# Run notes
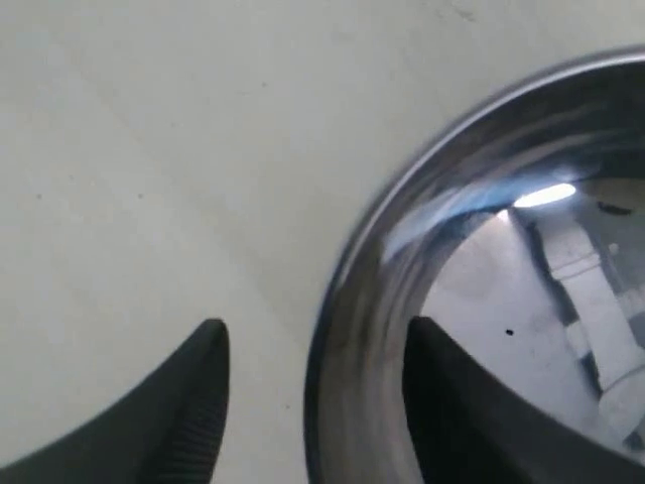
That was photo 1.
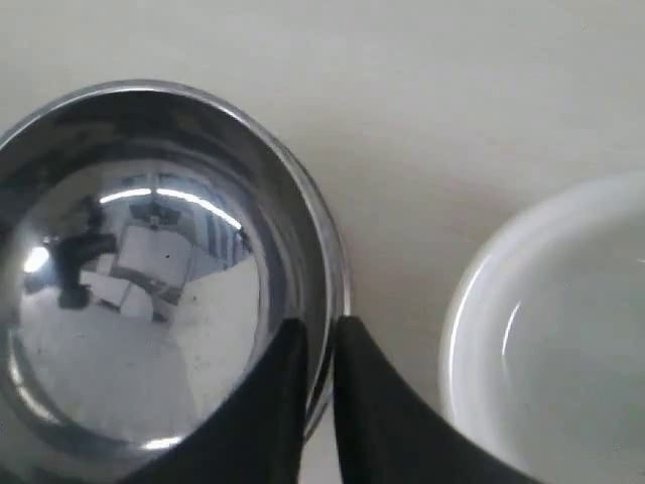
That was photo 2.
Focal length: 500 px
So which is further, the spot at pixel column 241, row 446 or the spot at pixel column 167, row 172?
spot at pixel column 167, row 172
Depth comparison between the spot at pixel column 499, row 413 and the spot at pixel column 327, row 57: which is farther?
spot at pixel column 327, row 57
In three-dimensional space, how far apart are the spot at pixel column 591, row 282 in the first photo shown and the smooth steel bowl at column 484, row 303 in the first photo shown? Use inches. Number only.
1.3
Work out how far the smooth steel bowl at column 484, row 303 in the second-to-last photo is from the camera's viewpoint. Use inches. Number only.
6.0
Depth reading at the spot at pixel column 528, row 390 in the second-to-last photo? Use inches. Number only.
6.0
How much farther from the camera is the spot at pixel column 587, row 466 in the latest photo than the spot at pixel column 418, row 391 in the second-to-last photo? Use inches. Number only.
3.4
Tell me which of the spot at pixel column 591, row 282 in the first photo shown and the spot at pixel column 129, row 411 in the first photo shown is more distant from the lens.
spot at pixel column 591, row 282 in the first photo shown
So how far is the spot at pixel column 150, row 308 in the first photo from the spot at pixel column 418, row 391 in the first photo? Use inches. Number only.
3.7
